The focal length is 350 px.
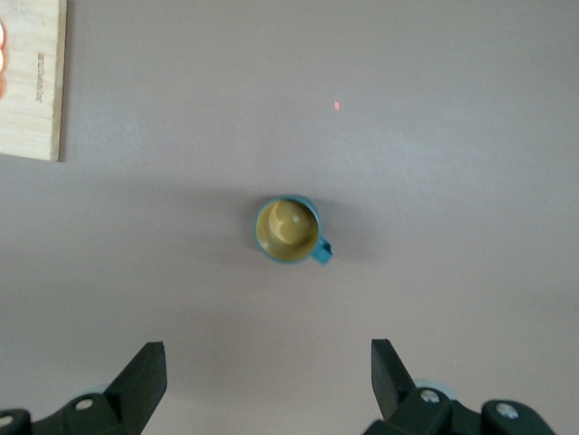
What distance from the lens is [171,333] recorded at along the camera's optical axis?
55.8cm

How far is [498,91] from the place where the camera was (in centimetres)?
46.2

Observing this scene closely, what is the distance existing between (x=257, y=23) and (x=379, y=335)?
0.48 metres

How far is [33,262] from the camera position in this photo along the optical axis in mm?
569

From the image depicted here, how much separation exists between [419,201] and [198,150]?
32.7 centimetres

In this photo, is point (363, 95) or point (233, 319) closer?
point (363, 95)

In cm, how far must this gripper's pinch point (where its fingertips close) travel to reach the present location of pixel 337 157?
37.1

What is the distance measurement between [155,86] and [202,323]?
14.38 inches

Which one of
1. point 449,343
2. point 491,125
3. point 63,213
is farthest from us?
point 63,213

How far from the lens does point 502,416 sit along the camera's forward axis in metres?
0.09

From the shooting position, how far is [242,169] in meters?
0.51

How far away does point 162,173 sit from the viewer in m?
0.53

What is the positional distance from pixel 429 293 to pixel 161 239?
0.41m

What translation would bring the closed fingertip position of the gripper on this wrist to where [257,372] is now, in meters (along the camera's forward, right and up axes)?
(0.387, -0.043, -0.183)

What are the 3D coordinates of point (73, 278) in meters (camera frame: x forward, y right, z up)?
(0.566, -0.355, -0.097)

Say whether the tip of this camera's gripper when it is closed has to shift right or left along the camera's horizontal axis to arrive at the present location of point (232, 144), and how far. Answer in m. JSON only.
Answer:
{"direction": "left", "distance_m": 0.075}

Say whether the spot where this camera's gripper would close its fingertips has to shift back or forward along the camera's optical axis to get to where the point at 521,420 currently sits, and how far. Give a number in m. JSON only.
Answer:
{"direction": "back", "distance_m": 0.073}

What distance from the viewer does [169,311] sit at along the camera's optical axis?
1.818ft

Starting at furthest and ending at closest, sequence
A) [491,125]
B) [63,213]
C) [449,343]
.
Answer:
[63,213] > [449,343] > [491,125]

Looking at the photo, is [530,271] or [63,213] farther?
[63,213]

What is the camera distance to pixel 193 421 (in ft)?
1.88

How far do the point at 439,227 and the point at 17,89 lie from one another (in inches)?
25.70

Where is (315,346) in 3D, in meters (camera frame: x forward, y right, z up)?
(0.535, 0.036, -0.195)

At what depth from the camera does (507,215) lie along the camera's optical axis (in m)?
0.48

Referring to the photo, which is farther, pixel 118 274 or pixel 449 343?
pixel 118 274

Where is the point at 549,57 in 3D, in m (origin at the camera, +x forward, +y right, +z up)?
(0.451, 0.335, 0.209)

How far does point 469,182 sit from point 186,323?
1.544 feet
